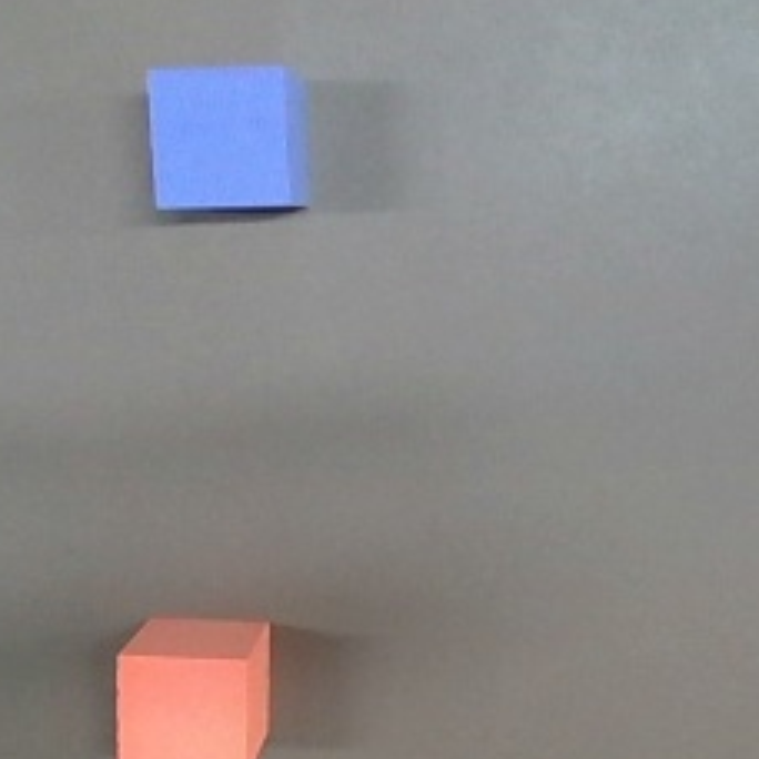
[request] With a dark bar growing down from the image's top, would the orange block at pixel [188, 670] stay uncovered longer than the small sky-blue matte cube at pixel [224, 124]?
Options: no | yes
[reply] yes
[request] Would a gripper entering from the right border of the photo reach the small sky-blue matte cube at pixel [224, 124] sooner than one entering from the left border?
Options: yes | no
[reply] no
